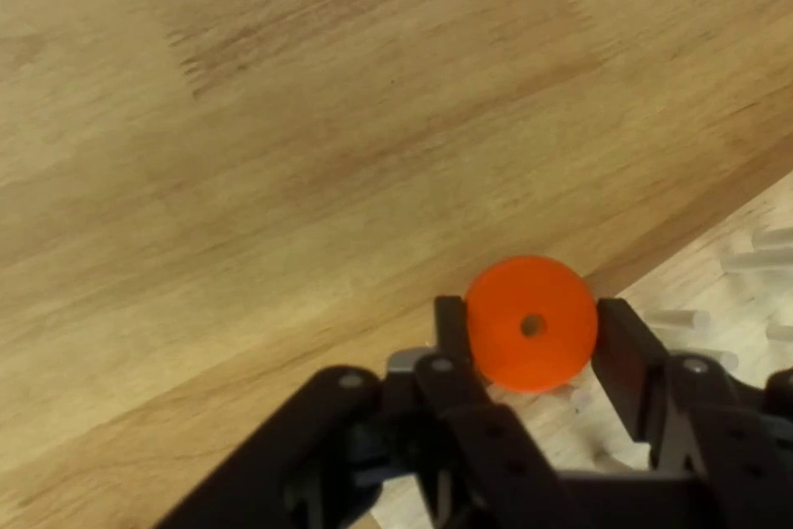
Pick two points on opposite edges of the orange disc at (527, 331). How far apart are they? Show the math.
Physical size ≈ 3.7 cm
Endpoints: (517, 393), (541, 257)
Size in pixels = √((541 - 517)² + (393 - 257)²) = 138 px
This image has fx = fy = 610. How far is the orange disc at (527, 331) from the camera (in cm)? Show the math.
Distance from the camera = focal length × physical size / size in pixels = 610 × 3.7 / 138 = 16.4 cm
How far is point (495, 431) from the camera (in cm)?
9.7
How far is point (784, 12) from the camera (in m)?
0.226
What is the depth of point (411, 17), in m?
0.205
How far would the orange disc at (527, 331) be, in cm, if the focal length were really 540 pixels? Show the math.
Distance from the camera = focal length × physical size / size in pixels = 540 × 3.7 / 138 = 14.5 cm
